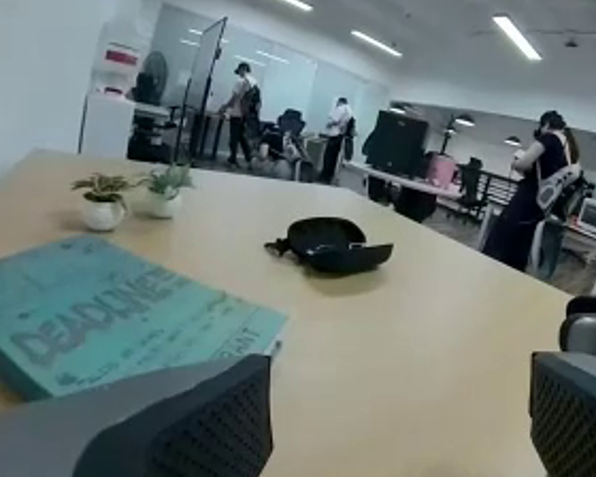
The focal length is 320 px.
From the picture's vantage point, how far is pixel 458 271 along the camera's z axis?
0.576 m

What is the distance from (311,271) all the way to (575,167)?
2.237 metres

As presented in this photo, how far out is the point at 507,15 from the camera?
2.535 metres

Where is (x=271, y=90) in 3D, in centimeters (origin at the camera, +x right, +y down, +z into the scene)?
(-53.8, -244.0, 516.3)

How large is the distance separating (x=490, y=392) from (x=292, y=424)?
191 millimetres

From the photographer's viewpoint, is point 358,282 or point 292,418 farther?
point 358,282

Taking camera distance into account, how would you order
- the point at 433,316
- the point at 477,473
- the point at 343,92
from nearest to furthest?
the point at 477,473 → the point at 433,316 → the point at 343,92

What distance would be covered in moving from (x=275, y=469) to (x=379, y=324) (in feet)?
0.710

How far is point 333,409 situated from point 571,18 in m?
5.339

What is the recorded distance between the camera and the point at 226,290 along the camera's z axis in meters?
0.392

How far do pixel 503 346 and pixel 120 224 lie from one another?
0.569 meters

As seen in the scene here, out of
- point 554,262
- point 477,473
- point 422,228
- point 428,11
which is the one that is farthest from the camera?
point 428,11

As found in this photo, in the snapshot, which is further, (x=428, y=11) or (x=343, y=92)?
(x=343, y=92)

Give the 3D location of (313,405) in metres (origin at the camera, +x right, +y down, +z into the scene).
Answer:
(0.007, 0.131, 0.247)

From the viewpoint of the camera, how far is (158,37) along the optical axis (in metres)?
4.562

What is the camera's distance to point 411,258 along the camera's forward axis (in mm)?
603

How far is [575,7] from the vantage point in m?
2.414

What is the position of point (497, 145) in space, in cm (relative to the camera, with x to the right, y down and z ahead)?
(323.7, -152.3, 443.8)

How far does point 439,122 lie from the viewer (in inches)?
199.68

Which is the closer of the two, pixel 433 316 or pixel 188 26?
pixel 433 316

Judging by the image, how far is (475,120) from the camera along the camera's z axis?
15.125 ft

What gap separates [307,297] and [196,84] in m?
3.374

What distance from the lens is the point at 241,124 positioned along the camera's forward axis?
471.8 cm
